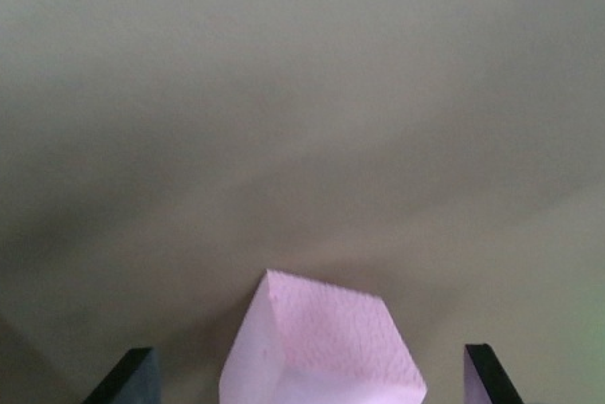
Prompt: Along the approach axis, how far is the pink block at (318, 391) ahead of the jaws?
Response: 0.011 m.

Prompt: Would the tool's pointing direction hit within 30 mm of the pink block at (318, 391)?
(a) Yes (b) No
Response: a

